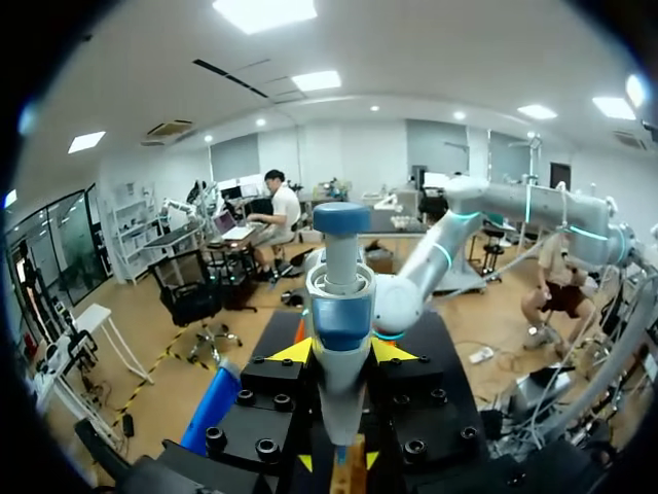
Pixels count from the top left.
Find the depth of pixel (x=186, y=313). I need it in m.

1.28 m

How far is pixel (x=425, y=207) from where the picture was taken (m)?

4.20 m

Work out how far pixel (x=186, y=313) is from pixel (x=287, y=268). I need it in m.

1.08 m

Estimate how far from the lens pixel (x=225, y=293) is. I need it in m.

2.27 m

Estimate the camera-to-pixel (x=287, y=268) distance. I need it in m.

2.12 m

